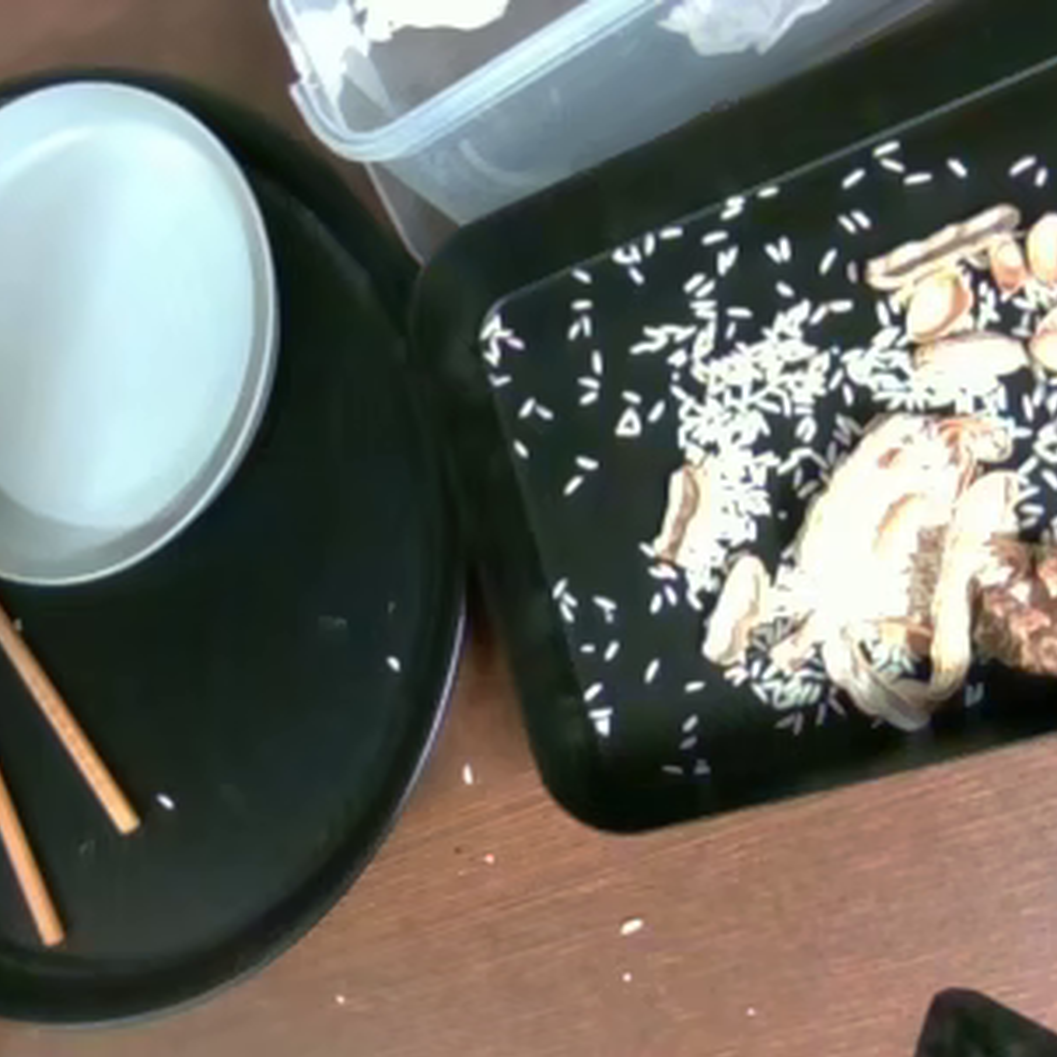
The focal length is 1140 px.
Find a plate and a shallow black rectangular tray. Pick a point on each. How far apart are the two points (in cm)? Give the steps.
Plate: at (75, 292), depth ≈ 44.6 cm
Shallow black rectangular tray: at (971, 89), depth ≈ 32.0 cm
Difference across the image ≈ 28.7 cm
Depth difference = 44.6 − 32.0 = 12.6 cm
Distance = √(difference across the image² + depth difference²) = √(28.7² + 12.6²) = 31.3 cm
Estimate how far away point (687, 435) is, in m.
0.352
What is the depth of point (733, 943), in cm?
34.7
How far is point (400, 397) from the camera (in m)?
0.390
